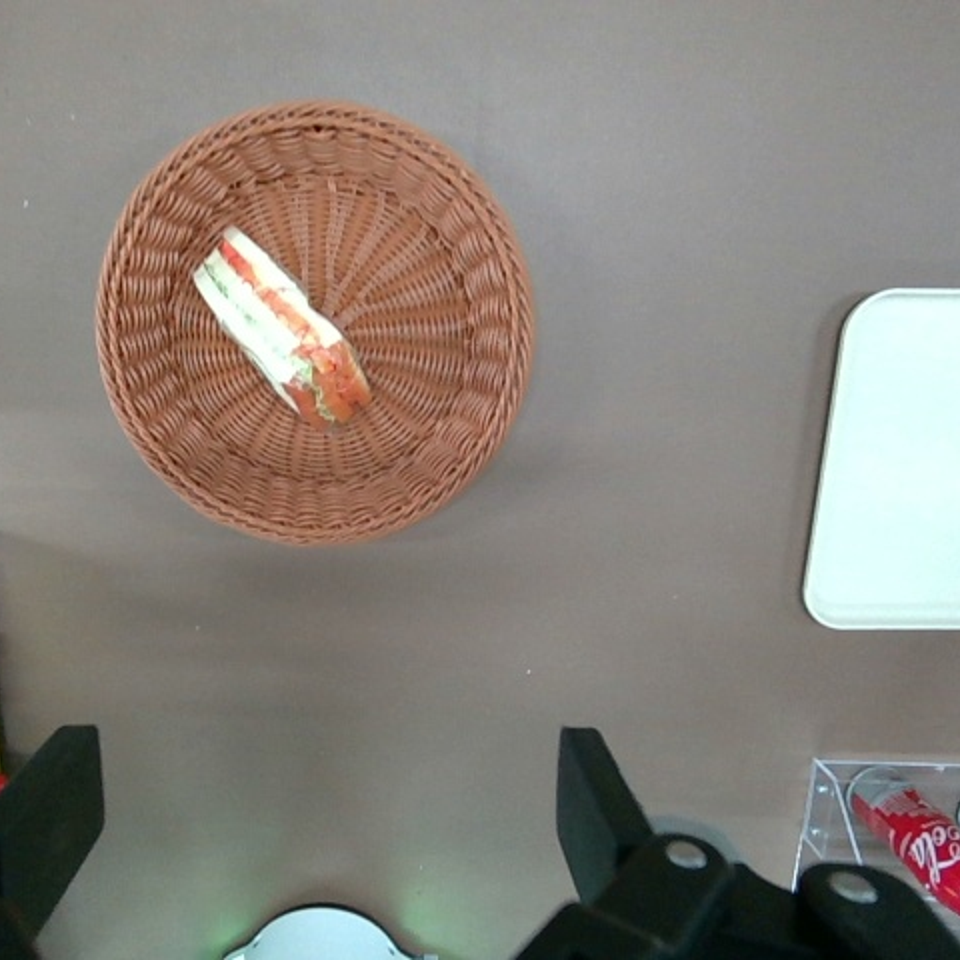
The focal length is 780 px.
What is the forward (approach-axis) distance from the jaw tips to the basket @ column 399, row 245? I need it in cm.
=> That'd be 41.3 cm.
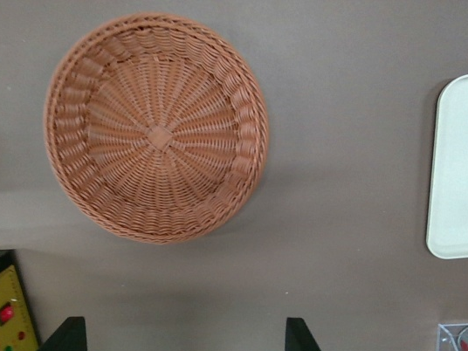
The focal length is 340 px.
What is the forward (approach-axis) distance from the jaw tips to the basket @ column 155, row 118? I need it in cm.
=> That'd be 33.4 cm.
